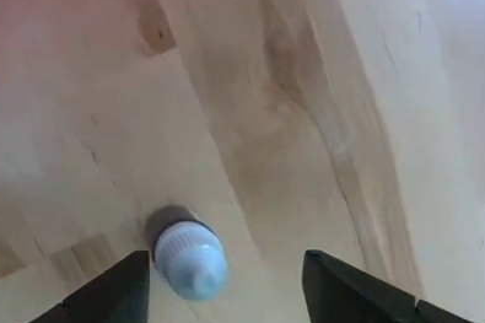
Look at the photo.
Operator: Guess how far the white cap at (192, 267) is from the lens. Answer in a sentence.
Robot: The white cap at (192, 267) lies at roughly 10.6 centimeters from the camera.
Operator: Align with the white cap at (192, 267): left or right? Answer in a sentence.
Robot: The side of the gripper that the white cap at (192, 267) is on is the left.
Operator: Report the white cap at (192, 267)'s offset above or below the gripper's aim line in the end effector's frame. Answer in a sentence.
Robot: In the tool frame, the up-or-down offset from the tool line to the white cap at (192, 267) is 0.3 centimeters up.
